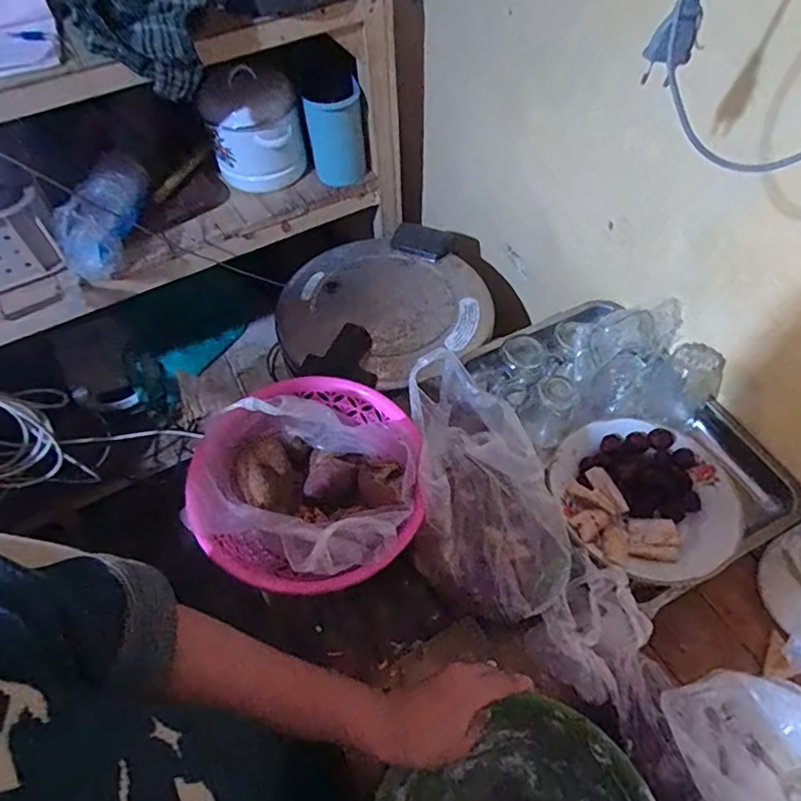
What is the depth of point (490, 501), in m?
0.583
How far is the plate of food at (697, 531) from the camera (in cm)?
65.0
